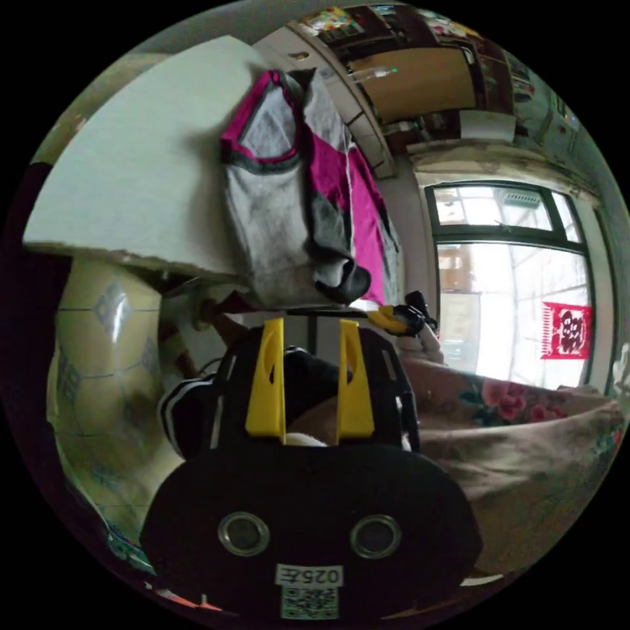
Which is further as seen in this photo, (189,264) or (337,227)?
(337,227)

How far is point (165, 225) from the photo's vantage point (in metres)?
0.11

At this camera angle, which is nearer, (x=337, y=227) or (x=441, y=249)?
(x=337, y=227)

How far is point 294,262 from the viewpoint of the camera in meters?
0.24

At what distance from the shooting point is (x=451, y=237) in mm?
1196

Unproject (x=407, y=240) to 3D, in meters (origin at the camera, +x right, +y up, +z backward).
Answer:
(0.631, 0.570, -1.121)

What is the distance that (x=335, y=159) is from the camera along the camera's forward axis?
0.983 feet

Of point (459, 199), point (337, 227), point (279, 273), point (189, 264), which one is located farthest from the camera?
point (459, 199)

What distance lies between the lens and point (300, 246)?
24.7 cm

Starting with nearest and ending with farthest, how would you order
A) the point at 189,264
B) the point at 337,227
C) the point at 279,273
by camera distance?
1. the point at 189,264
2. the point at 279,273
3. the point at 337,227

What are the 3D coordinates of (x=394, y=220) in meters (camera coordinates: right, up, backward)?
(0.573, 0.753, -1.175)

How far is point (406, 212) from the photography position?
1103 millimetres

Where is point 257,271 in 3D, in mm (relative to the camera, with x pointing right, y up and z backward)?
(-67, 56, -192)

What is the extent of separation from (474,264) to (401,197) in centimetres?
83.9

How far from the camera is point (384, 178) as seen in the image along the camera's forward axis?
1.16 metres

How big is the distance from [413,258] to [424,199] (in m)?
0.48

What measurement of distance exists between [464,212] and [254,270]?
6.163 ft

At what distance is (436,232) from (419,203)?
1.221ft

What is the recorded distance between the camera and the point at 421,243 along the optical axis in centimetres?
106.6

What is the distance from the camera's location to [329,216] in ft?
0.96

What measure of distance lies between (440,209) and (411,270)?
82.0 cm

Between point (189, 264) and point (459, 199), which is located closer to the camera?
point (189, 264)

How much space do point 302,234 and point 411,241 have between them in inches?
46.20
